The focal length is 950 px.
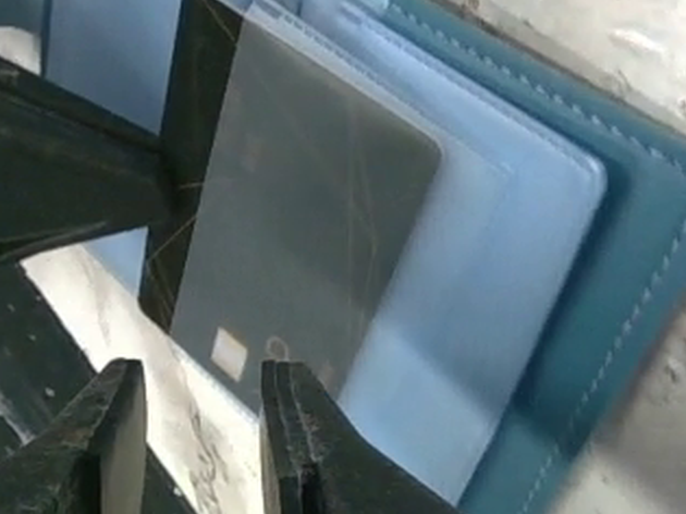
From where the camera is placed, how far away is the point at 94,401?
11.8 centimetres

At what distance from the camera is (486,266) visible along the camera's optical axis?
0.481 ft

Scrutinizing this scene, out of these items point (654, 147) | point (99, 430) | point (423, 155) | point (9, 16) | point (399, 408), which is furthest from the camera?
point (9, 16)

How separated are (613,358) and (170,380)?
0.440ft

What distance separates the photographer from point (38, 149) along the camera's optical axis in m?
0.167

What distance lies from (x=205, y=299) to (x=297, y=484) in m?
0.105

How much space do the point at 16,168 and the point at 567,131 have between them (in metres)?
0.098

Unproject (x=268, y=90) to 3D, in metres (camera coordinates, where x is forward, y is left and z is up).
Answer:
(0.163, 0.013, 0.029)

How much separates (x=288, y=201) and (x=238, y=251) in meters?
0.019

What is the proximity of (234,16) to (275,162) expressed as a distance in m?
0.026

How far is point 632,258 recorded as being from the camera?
133mm

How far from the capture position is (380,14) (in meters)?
0.149

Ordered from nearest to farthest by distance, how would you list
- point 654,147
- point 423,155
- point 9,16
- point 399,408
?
point 654,147 → point 423,155 → point 399,408 → point 9,16

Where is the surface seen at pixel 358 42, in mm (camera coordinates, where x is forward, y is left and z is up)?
(151, -2, 34)

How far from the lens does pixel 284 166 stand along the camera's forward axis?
0.166 meters

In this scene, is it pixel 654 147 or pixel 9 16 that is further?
pixel 9 16

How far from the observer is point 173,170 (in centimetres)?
18.3

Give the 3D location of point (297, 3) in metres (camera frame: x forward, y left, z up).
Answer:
(0.158, 0.008, 0.042)

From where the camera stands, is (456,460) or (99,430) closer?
(99,430)

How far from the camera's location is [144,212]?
18.2cm

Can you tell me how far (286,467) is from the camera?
9.8 centimetres

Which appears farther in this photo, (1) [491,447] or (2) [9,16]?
(2) [9,16]

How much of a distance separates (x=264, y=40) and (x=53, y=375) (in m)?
0.177
